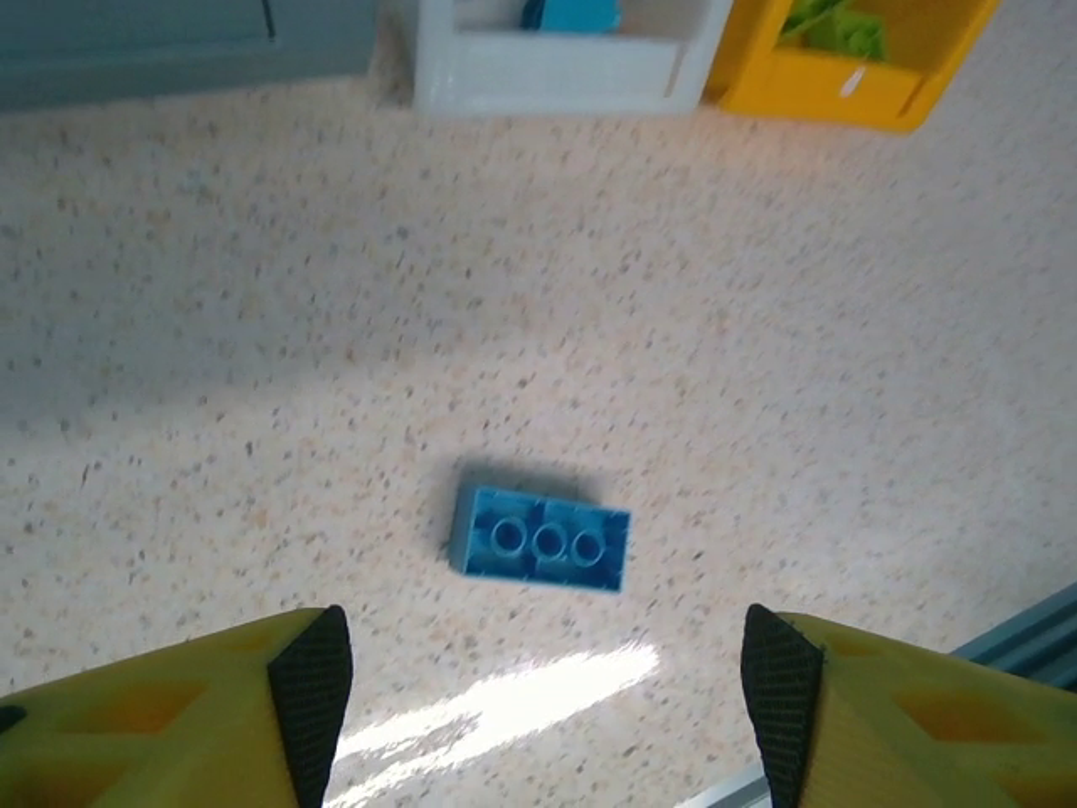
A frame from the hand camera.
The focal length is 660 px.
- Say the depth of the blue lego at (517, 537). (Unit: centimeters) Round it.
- Approx. 24 centimeters.
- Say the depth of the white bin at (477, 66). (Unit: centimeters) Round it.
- Approx. 22 centimeters.
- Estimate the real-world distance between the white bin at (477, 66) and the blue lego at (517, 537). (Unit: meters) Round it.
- Approx. 0.17 meters.
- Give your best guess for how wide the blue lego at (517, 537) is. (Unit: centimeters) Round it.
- Approx. 3 centimeters.
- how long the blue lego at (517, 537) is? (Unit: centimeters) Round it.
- Approx. 7 centimeters.
